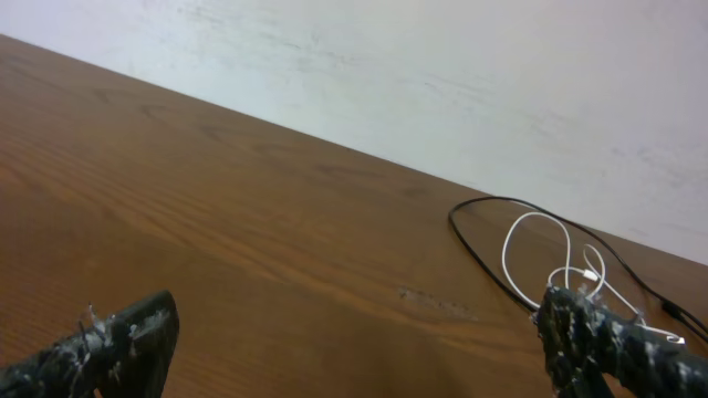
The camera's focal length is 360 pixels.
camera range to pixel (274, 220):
409 mm.
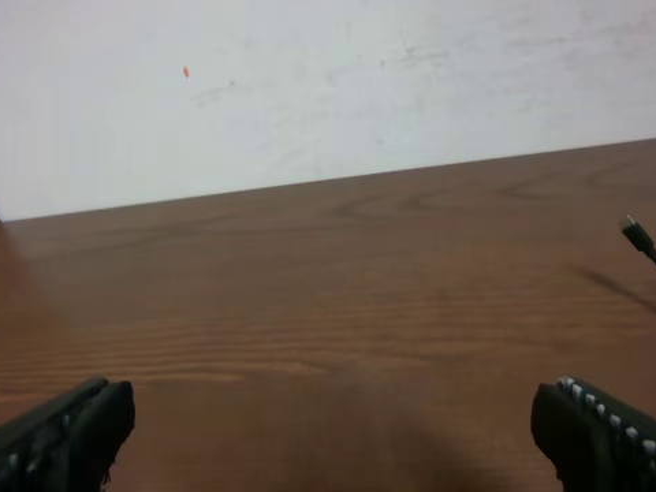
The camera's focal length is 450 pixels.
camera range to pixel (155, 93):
566 mm.
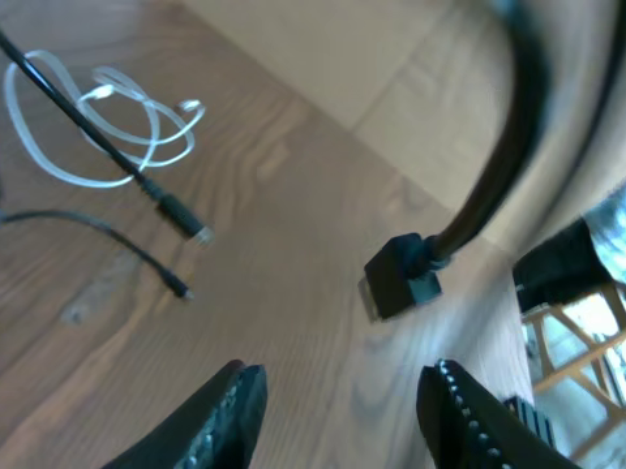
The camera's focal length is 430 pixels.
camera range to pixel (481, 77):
640 mm.
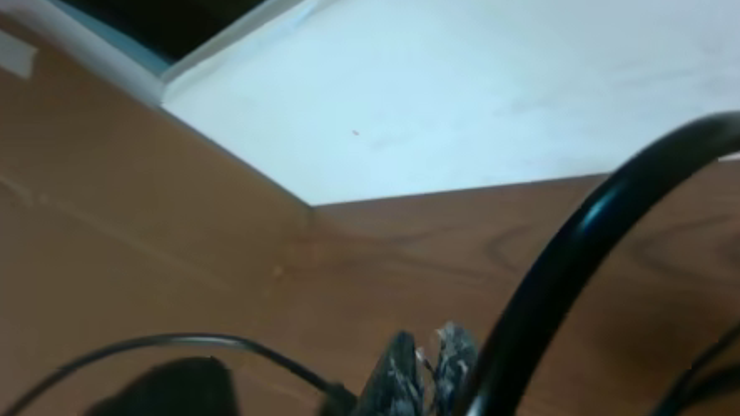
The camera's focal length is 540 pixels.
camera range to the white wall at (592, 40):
466 mm.
